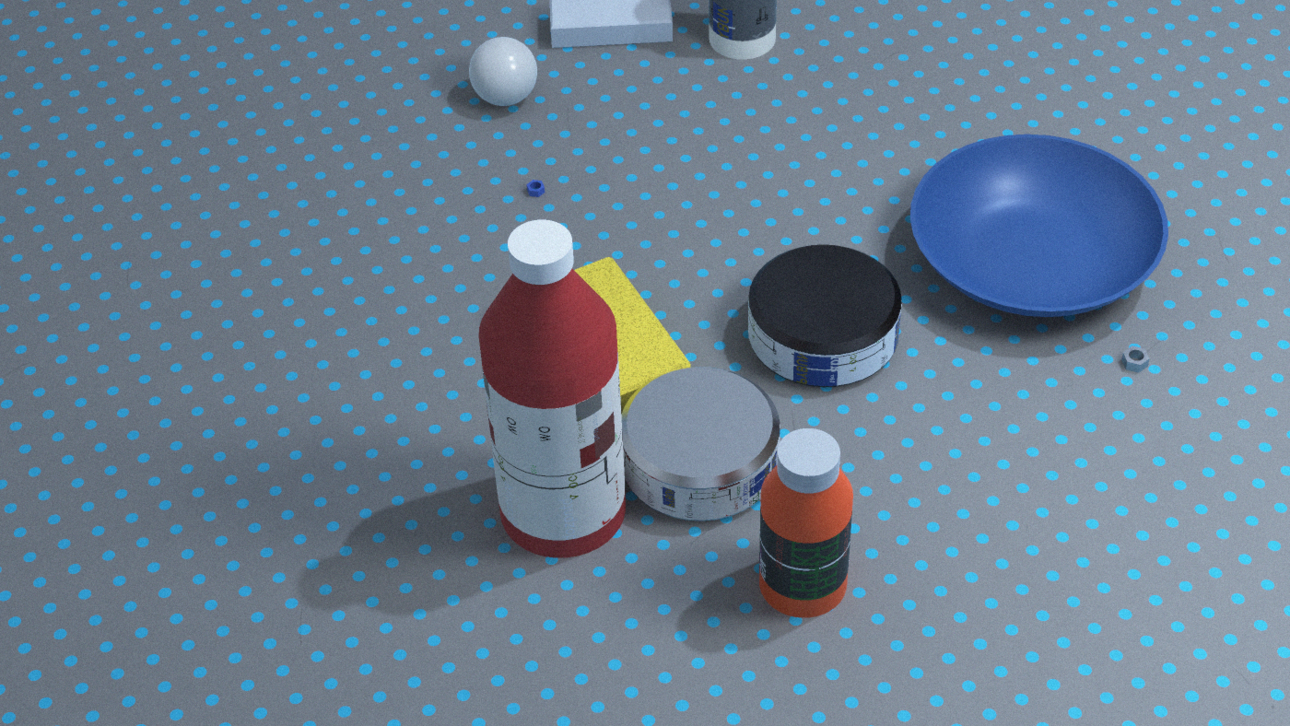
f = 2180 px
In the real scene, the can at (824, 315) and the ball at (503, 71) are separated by 0.28 m, point to point.
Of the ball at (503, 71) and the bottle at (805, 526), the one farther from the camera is the ball.
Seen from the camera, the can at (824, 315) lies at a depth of 1.20 m.
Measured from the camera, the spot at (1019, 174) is 1.30 m away.
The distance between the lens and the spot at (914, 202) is 1.26 m.
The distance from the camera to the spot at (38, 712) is 1.08 m.
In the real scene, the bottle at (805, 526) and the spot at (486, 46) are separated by 0.45 m, point to point.
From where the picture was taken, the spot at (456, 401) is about 1.21 m away.
